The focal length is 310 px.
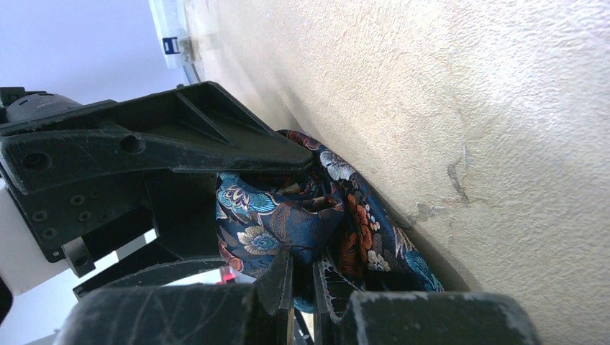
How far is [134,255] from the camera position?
173 millimetres

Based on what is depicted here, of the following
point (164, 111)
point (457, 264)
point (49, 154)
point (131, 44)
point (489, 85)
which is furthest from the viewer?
point (131, 44)

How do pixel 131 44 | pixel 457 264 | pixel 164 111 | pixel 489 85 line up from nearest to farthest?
pixel 489 85, pixel 457 264, pixel 164 111, pixel 131 44

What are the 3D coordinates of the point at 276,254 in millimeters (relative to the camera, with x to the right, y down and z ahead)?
(-14, 33, 129)

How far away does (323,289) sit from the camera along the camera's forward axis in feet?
0.29

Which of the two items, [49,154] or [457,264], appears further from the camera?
[49,154]

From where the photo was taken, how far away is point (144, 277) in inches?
6.61

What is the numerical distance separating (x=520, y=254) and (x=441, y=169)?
0.03 meters

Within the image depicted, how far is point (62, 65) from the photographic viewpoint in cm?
64.1

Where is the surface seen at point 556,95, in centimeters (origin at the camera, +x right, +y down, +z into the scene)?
(4.9, -1.6, 6.1)

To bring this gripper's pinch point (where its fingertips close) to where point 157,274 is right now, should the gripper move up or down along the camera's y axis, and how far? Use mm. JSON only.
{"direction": "down", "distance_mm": 18}

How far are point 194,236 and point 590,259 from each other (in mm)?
177

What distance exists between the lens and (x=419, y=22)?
8.7cm

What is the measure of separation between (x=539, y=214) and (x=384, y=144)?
0.06m

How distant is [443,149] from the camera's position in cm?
9.1

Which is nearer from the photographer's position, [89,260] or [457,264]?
[457,264]

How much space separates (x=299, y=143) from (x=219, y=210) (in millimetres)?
54

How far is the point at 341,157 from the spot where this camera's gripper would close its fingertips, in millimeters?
48

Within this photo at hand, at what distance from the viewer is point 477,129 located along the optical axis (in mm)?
79

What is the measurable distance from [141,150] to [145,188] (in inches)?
1.86

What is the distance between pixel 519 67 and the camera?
0.07 meters

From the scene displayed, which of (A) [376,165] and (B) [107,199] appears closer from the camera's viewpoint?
(A) [376,165]

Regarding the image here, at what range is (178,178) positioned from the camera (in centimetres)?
18.8

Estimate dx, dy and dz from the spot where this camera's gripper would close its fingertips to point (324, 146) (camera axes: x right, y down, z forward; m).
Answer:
(0.009, -0.051, 0.010)

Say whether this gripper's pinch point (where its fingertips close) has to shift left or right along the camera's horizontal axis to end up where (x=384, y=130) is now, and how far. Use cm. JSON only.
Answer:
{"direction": "right", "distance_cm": 2.9}

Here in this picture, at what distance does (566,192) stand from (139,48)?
807mm

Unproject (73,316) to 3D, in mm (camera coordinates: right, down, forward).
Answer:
(-25, 15, 33)
